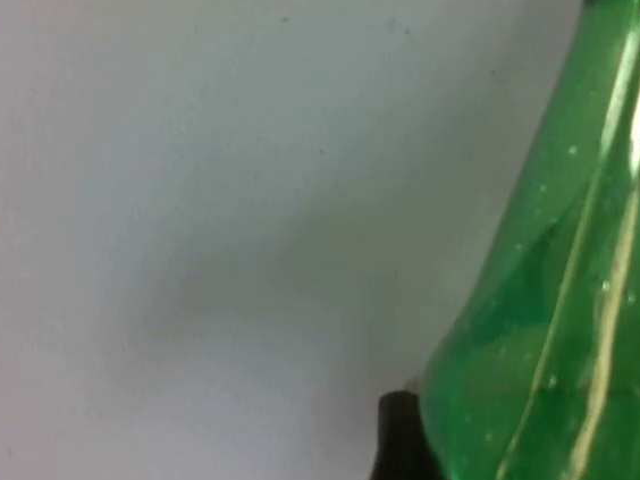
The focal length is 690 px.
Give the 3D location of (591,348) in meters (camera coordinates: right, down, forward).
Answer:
(0.047, 0.019, 0.120)

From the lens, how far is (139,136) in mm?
116

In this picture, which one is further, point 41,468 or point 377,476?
point 41,468

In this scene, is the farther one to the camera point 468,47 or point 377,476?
point 468,47

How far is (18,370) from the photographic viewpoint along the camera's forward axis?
12.6cm

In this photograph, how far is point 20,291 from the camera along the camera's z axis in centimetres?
12.2

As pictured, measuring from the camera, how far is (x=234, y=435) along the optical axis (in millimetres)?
127

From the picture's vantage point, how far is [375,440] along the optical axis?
127 mm

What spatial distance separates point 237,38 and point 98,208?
3.7 centimetres

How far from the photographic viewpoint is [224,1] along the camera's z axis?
111mm

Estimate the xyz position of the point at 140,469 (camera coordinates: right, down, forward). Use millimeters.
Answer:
(-34, 43, 129)

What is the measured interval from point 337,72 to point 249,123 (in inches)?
0.66

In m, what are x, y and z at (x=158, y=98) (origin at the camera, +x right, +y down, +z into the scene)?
(-0.027, -0.023, 0.114)

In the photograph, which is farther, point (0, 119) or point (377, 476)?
point (0, 119)

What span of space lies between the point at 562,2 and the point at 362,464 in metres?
0.09

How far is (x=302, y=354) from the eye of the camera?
12.4 centimetres

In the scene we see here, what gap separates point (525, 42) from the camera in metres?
0.11

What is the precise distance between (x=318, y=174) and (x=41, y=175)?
4.7 centimetres

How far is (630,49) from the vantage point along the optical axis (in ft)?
0.36

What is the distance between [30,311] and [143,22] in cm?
5.4
